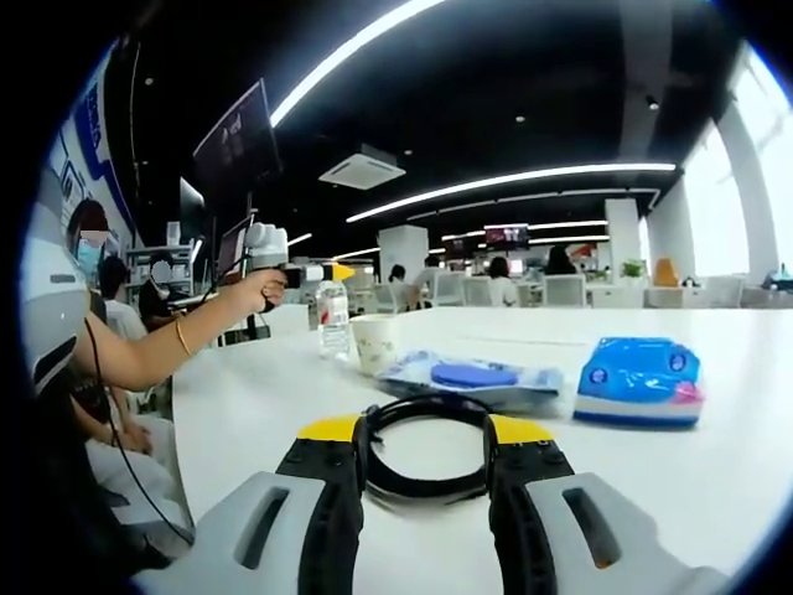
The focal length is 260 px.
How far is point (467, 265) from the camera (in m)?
4.123
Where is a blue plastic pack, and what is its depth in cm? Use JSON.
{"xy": [637, 381], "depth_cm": 16.5}
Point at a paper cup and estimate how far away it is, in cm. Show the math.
Position in the image: (376, 331)
Edges: (356, 347), (397, 340)
Size in the image = sqrt((397 - 356)^2 + (347 - 340)^2) = 42 px
Actual size: about 5.9 cm
Distance = focal length * actual size / size in the image = 260 * 5.9 / 42 = 36.5 cm
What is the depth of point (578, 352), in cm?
39.7
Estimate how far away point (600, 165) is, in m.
3.088
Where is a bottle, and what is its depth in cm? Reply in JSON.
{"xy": [331, 294], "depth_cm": 45.7}
